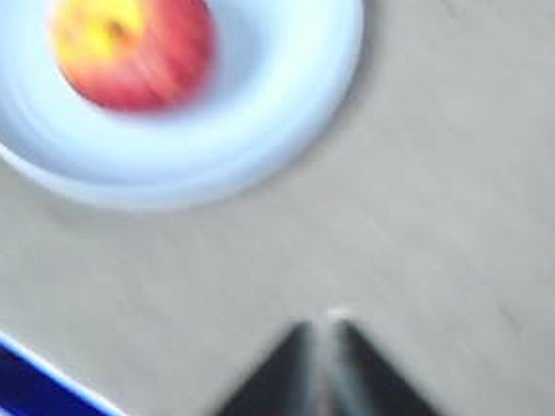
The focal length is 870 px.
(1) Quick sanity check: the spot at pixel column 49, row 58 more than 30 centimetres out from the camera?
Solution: yes
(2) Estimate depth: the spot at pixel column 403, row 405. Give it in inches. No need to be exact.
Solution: The depth is 4 inches.
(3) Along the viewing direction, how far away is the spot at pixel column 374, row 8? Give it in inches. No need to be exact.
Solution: It's about 17 inches away.
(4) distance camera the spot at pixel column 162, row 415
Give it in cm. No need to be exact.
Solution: It's roughly 39 centimetres from the lens.
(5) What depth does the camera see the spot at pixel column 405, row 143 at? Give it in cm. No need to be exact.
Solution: 42 centimetres or so.
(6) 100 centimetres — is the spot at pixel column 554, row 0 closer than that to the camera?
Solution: yes
